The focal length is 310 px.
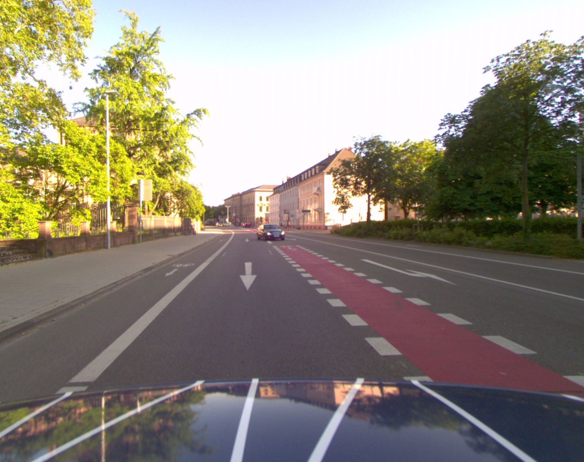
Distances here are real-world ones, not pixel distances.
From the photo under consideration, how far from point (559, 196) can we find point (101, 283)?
31.8 meters

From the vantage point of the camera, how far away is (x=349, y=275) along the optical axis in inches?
373

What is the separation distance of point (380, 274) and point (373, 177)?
24394 millimetres

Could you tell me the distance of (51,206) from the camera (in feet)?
51.5

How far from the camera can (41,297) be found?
20.2 feet

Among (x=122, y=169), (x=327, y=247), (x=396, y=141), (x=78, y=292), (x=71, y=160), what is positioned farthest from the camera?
(x=396, y=141)

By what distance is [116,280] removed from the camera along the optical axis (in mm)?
8284

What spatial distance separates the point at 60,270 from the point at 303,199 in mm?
67837

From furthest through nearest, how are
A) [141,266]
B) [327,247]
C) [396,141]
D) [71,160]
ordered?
1. [396,141]
2. [327,247]
3. [71,160]
4. [141,266]

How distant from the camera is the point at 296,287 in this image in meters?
7.81

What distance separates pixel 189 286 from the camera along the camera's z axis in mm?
7901

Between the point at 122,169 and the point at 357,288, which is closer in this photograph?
the point at 357,288

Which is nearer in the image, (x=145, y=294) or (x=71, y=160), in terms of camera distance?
(x=145, y=294)

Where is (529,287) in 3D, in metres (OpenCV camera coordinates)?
(5.60, 1.34, 8.25)

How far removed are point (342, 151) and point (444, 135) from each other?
4857cm

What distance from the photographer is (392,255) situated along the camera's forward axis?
1511cm

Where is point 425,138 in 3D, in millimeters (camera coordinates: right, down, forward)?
(18547, -13168, 46394)

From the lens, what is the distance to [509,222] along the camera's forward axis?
2396cm

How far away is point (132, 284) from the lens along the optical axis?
8206mm

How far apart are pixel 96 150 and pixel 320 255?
517 inches

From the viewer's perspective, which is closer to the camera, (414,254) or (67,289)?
(67,289)

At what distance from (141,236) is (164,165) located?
8793mm

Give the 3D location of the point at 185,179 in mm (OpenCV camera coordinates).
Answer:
(-12241, -5850, 33796)
